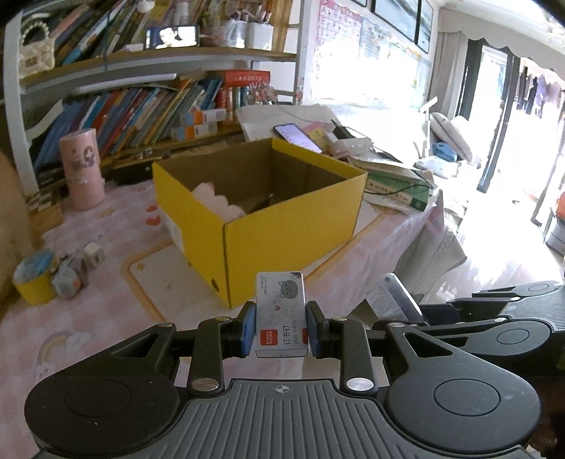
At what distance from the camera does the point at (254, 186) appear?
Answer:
The camera is separated from the point at (254, 186) by 500 millimeters.
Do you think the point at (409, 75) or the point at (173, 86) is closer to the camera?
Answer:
In the comparison between the point at (409, 75) and the point at (173, 86), the closer to the camera is the point at (173, 86).
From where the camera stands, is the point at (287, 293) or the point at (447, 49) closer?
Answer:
Of the two, the point at (287, 293) and the point at (447, 49), the one nearest the camera is the point at (287, 293).
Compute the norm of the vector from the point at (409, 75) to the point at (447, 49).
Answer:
Between the point at (409, 75) and the point at (447, 49), the distance is 1215 millimeters.
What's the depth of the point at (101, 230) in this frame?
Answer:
The distance from the camera to the point at (101, 230) comes out to 393 millimeters.
